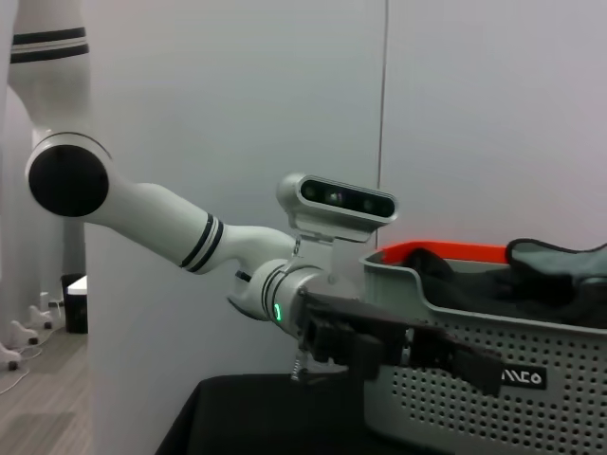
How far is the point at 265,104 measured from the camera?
79.0 cm

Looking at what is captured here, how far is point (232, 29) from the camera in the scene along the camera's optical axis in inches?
30.56

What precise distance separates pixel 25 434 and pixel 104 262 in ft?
6.534

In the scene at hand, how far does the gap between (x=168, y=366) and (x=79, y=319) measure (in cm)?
388.8

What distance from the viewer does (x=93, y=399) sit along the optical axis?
803 mm

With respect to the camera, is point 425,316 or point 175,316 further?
point 175,316

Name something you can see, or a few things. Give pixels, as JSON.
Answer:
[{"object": "box", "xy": [475, 398]}]

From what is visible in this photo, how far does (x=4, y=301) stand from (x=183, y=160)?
143.83 inches

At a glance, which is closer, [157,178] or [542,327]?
[542,327]

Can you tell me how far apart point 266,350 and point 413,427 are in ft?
0.915

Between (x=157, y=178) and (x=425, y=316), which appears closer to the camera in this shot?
(x=425, y=316)

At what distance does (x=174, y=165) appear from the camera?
788 mm

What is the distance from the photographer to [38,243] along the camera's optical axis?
448.3cm

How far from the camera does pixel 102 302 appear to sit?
79.7cm

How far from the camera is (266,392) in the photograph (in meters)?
0.752

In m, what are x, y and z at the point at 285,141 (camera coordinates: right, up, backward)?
(-0.033, 0.123, -0.799)

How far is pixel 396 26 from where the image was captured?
0.794 m

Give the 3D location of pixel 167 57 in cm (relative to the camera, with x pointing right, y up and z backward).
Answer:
(-19.0, 23.1, -77.2)
